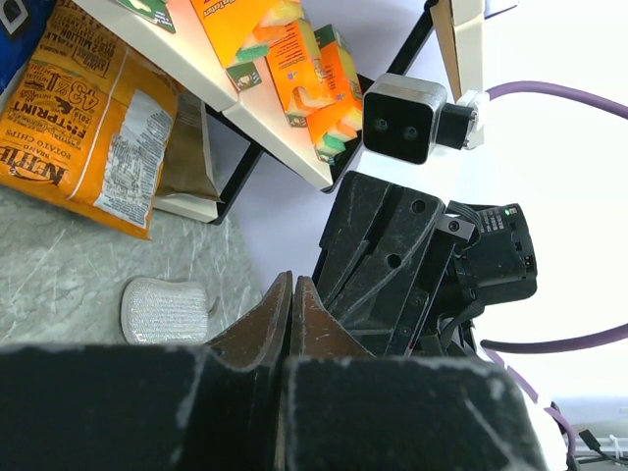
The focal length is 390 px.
Is the orange snack bag seen at (88, 117) less than 8 inches from where the fingers end? Reply YES or NO. Answer: NO
